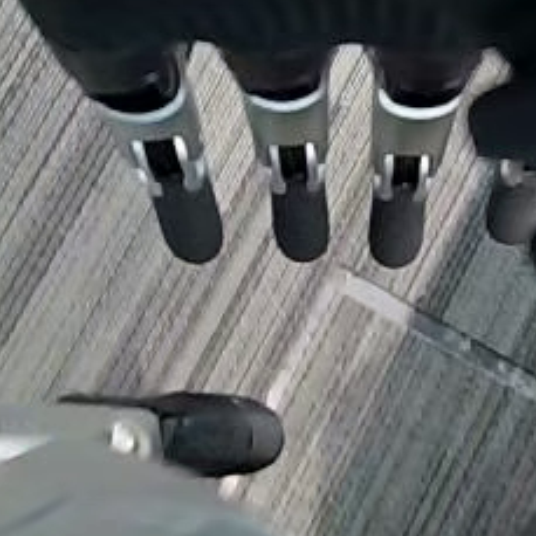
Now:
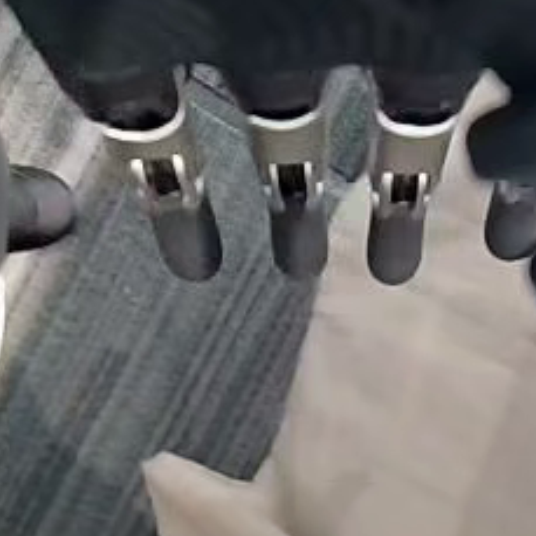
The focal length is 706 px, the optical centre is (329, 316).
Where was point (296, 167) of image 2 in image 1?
on the gripper
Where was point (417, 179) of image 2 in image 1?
on the gripper
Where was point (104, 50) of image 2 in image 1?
on the gripper
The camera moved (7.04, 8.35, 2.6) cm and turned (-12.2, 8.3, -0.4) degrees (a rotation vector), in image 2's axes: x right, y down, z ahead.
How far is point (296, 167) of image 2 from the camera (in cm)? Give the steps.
Match in image 1: it moves with the camera, so can't triangulate
Depth ≈ 14.9 cm
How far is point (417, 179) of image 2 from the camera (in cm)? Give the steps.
Match in image 1: it moves with the camera, so can't triangulate
Depth ≈ 14.2 cm
